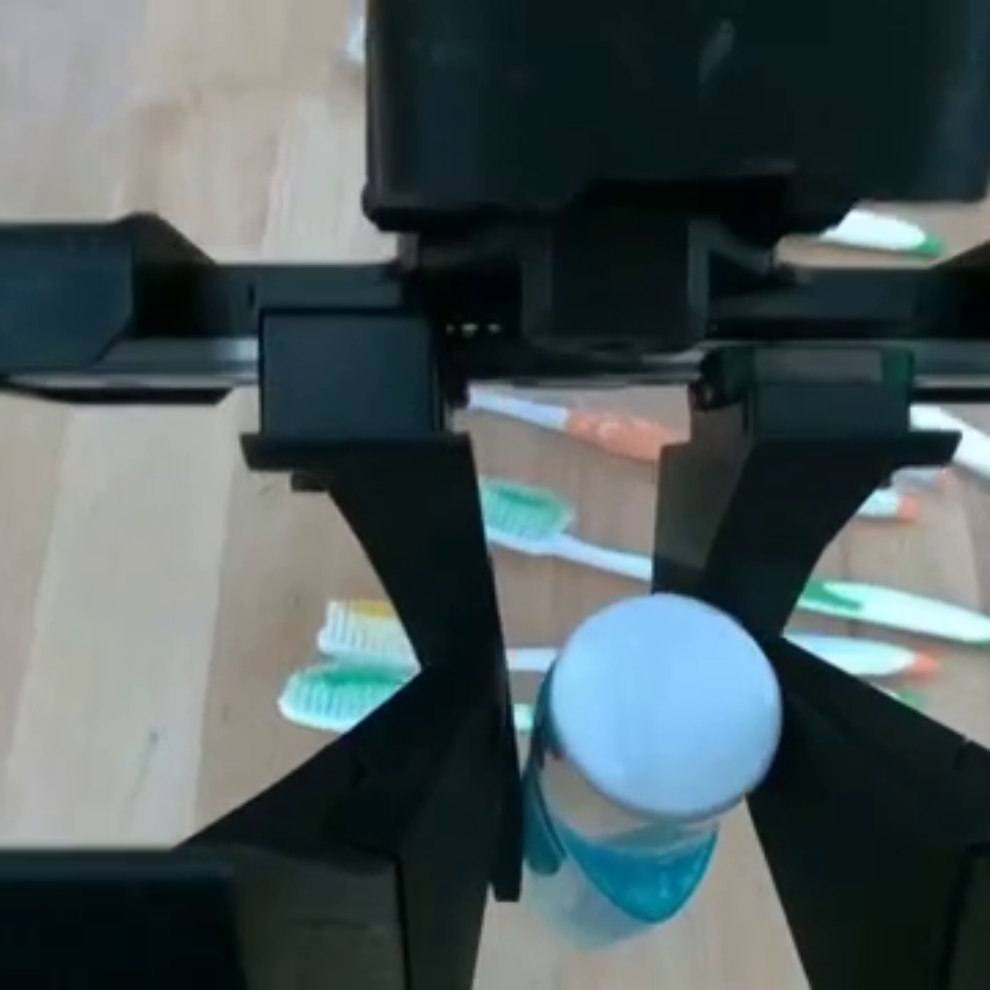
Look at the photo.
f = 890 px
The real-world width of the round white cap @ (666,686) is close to 2.2cm.
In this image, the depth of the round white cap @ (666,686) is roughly 8.7cm.
